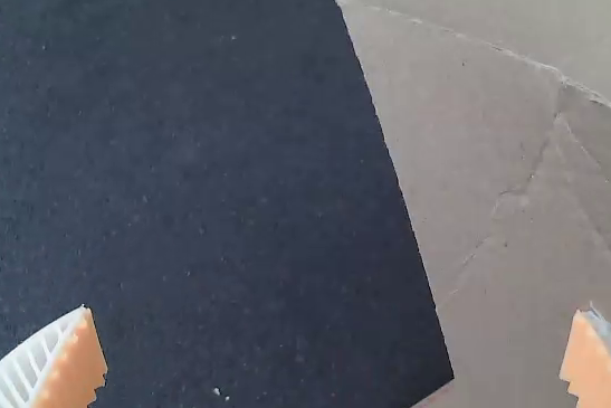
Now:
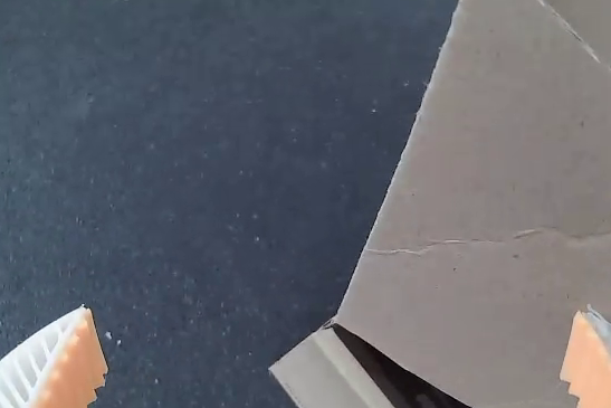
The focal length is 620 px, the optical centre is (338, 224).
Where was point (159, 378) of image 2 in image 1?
out of view
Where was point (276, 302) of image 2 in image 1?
[385, 365]
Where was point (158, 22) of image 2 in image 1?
[267, 68]
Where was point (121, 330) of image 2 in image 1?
[230, 386]
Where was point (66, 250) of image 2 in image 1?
[172, 302]
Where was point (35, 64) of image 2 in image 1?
[135, 98]
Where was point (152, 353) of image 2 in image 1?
out of view
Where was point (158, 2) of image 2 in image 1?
[265, 46]
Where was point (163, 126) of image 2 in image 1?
[276, 180]
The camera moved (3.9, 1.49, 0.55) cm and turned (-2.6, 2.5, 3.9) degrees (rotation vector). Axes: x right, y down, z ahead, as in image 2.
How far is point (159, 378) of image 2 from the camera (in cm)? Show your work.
In image 1: out of view, so can't triangulate
Estimated depth ~ 23.6 cm
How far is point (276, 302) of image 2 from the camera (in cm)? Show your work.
In image 1: (385, 365)
Lens distortion: small
Without the rotation = (385, 365) rotated by (2.6, -2.5, -3.9) degrees = (366, 333)
Shift in x = 366 - 276 = 90 px
Pixels from centre = 366 - 338 = 28 px
Depth = (focal length * move right - pixels from centre * move ahead) / shift = (620 * 3.9 - 28 * 0.55) / 90 = (2418 - 15.4) / 90 = 2402.6 / 90 = 26.7 cm
